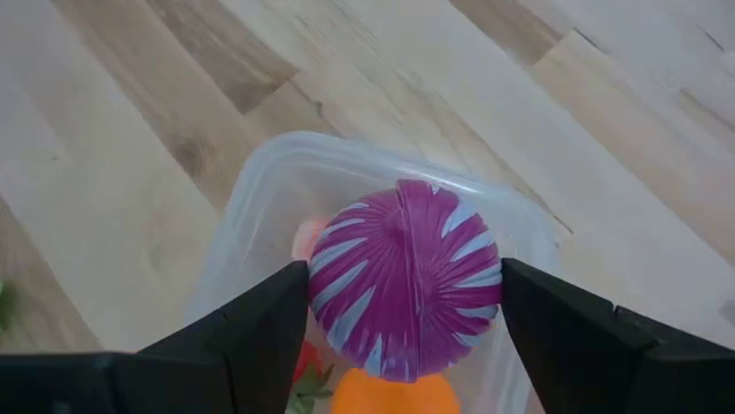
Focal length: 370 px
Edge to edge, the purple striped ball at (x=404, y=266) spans 51 millimeters.
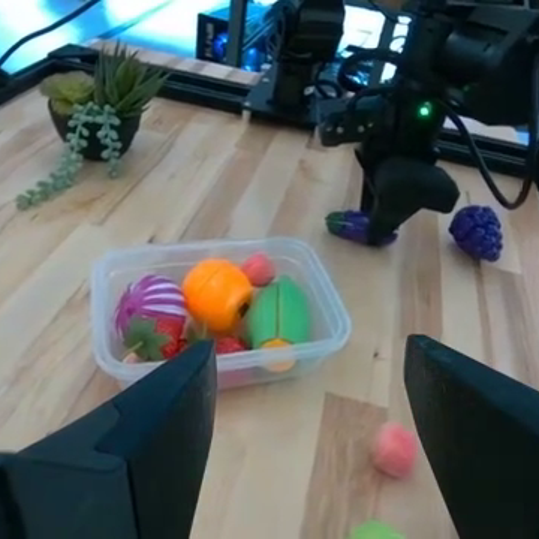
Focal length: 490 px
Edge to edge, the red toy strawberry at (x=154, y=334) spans 26 millimeters.
